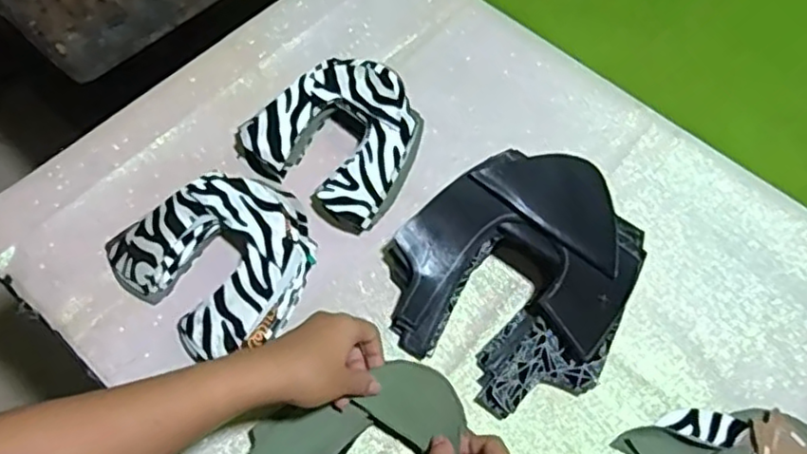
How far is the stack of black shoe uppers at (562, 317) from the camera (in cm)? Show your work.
Edges: (509, 149), (509, 415)
Physical span: about 22.9 cm
Apparent span = 415 - 149 = 266 px
Focal length: about 650 px
Depth = focal length * physical span / apparent span = 650 * 22.9 / 266 = 56.0 cm
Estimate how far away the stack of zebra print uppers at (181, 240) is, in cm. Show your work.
Edges: (146, 302), (292, 195)
Physical span: about 16.6 cm
Apparent span = sqrt((292 - 146)^2 + (302 - 195)^2) = 181 px
Depth = focal length * physical span / apparent span = 650 * 16.6 / 181 = 59.6 cm
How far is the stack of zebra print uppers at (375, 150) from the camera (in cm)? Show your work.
Edges: (244, 122), (386, 210)
Physical span: about 16.9 cm
Apparent span = sqrt((386 - 244)^2 + (210 - 122)^2) = 167 px
Depth = focal length * physical span / apparent span = 650 * 16.9 / 167 = 65.8 cm
